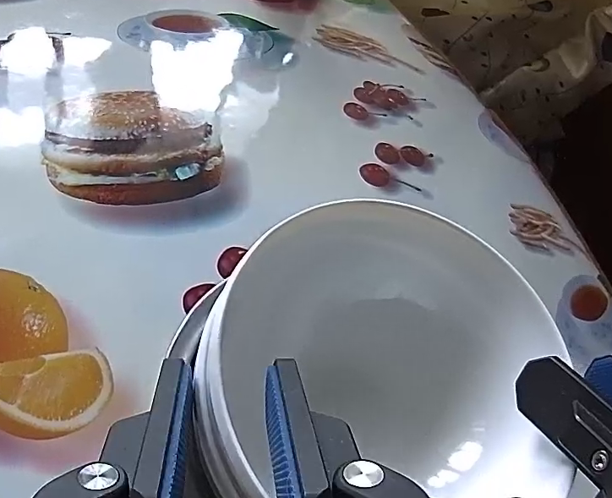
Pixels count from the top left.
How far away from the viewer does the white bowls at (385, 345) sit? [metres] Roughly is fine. 0.16 metres or so.
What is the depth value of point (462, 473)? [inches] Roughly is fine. About 6 inches from the camera.
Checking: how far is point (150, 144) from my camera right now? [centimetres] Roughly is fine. 25 centimetres, roughly.
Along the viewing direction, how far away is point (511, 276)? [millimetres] It's 159 millimetres away.
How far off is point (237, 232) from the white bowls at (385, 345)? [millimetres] Estimated: 105 millimetres.
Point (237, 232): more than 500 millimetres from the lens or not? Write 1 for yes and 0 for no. 0
